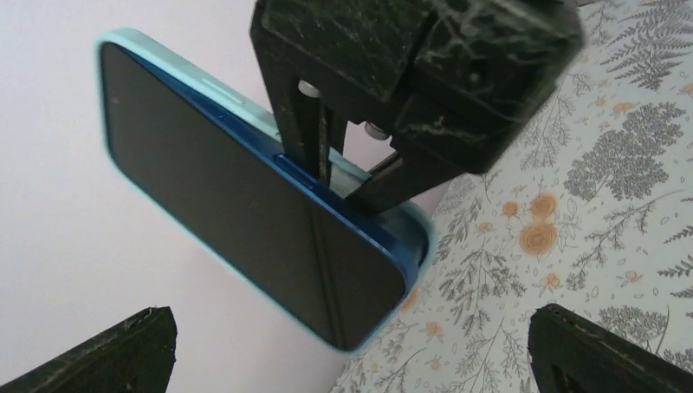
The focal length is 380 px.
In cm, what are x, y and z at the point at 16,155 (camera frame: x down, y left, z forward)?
(-3.3, 27.1, 30.2)

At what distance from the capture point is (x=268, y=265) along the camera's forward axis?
0.150 metres

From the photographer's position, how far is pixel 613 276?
33.7cm

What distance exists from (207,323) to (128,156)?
11.66 inches

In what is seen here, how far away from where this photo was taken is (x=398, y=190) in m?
0.106

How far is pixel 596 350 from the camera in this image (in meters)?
0.070

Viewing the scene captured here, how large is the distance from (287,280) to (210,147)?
0.192 feet

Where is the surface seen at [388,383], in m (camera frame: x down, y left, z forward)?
(0.220, -0.049, 0.442)

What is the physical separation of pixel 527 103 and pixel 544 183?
0.433 meters

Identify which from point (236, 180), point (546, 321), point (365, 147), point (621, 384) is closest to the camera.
point (621, 384)

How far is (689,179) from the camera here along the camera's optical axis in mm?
335

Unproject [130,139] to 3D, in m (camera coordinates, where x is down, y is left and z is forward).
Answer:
(-0.024, 0.092, 0.158)

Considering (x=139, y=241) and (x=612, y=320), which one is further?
(x=139, y=241)

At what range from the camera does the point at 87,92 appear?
0.318 metres

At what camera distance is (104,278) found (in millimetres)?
352

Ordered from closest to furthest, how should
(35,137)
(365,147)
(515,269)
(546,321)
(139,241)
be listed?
(546,321) → (35,137) → (139,241) → (515,269) → (365,147)

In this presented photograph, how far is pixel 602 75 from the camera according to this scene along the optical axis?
46.1 cm

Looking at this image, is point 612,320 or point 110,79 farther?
point 612,320

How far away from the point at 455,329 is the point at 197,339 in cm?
28.5

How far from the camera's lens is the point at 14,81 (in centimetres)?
29.2

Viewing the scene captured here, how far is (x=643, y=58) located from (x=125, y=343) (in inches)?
22.17

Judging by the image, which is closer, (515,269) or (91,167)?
(91,167)

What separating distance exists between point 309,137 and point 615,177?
0.391 m
